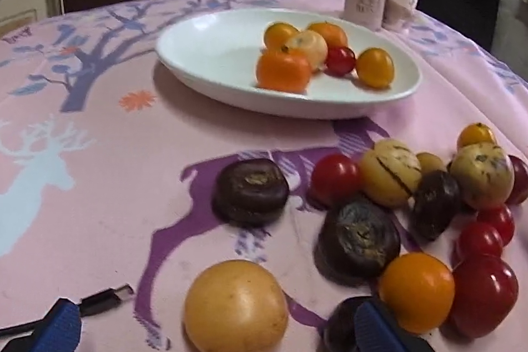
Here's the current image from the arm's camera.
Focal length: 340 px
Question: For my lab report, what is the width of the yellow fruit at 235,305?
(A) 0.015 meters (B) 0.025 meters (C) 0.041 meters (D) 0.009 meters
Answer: (C)

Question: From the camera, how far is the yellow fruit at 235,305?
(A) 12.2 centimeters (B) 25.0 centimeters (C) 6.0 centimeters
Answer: (A)

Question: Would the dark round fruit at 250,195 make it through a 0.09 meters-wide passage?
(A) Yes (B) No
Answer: (A)

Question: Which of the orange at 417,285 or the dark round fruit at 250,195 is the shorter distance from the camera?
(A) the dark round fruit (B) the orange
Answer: (B)

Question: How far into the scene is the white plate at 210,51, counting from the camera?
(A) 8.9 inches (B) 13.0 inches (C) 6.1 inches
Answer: (B)

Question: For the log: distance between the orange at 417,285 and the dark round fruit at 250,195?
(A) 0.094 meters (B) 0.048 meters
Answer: (A)

